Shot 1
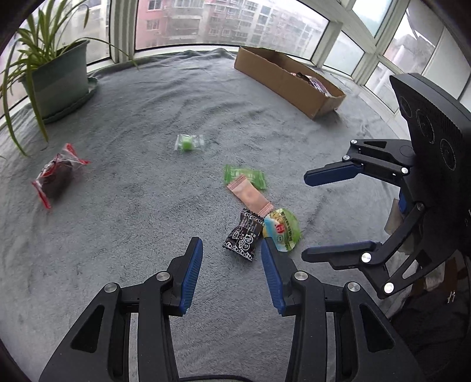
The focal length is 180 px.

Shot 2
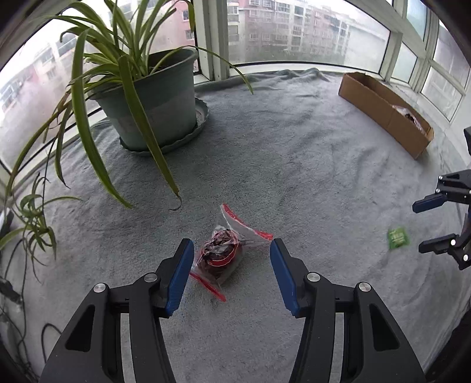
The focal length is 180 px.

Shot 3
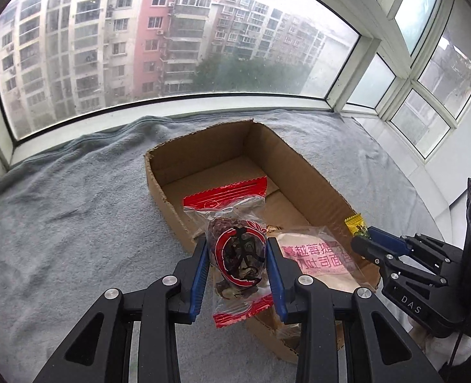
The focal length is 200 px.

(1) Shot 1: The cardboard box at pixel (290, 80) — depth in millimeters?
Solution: around 294 millimetres
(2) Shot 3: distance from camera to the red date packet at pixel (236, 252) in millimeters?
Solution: around 103 millimetres
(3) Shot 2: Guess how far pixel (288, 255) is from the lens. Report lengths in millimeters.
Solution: around 96 millimetres
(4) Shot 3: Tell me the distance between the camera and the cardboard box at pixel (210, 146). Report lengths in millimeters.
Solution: around 241 millimetres
